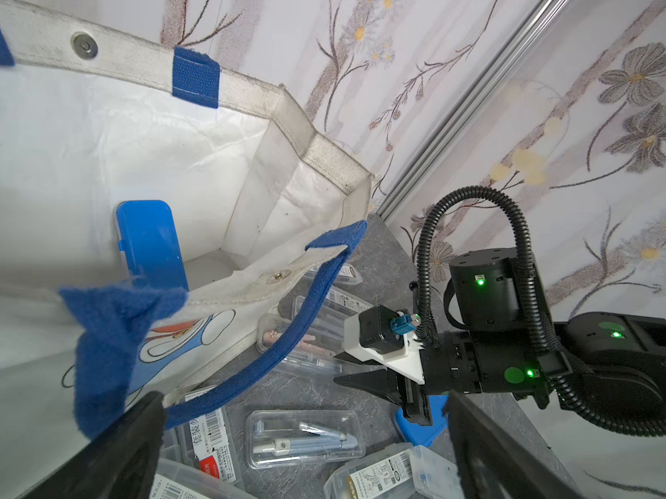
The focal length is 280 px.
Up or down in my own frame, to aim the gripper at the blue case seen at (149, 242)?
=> down
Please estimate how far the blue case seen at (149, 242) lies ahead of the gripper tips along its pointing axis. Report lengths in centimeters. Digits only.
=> 17.7
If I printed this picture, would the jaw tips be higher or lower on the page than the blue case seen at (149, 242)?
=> lower
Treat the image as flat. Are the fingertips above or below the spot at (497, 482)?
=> above
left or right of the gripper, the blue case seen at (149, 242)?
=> left
